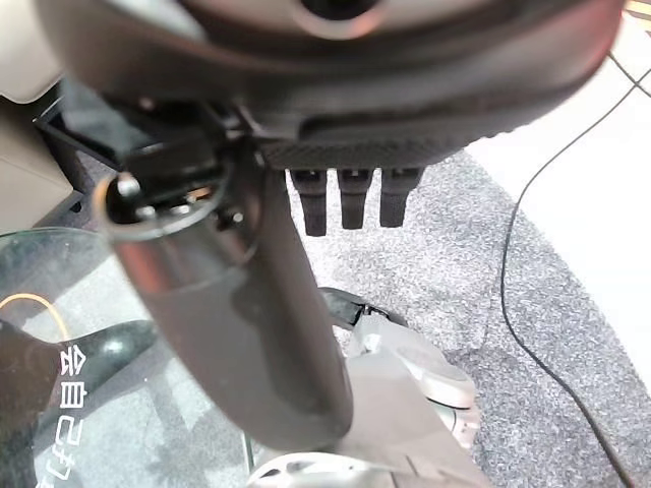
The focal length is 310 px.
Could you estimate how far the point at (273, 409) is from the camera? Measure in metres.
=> 0.092 m
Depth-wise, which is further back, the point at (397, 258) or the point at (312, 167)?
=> the point at (397, 258)
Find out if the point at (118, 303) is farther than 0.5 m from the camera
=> no
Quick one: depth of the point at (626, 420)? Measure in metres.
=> 0.466 m
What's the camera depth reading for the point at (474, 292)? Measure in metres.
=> 0.548 m
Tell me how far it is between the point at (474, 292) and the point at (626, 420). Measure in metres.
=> 0.286 m
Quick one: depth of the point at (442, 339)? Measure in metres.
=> 0.542 m
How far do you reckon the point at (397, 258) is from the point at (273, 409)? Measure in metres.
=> 0.517 m
